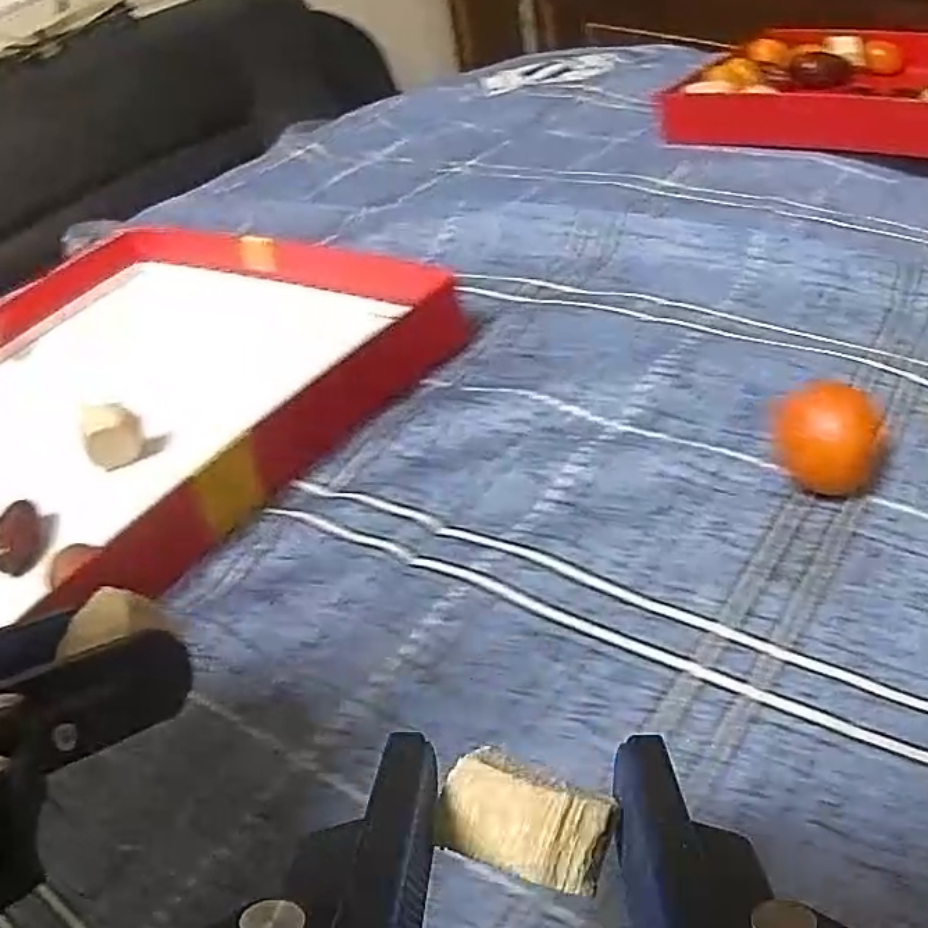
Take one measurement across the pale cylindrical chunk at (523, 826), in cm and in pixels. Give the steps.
True size ≈ 1.5 cm
Opposite edges: (505, 873), (545, 772)
Apparent size = √((545 − 505)² + (873 − 772)²) = 109 px
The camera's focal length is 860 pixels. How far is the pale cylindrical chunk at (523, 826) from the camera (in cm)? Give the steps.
Depth = focal length × true size / apparent size = 860 × 1.5 / 109 = 11.8 cm
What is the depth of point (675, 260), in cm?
36.3
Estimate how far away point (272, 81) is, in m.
1.19
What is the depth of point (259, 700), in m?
0.21
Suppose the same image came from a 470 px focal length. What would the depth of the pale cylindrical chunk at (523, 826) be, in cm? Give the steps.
Depth = focal length × true size / apparent size = 470 × 1.5 / 109 = 6.5 cm
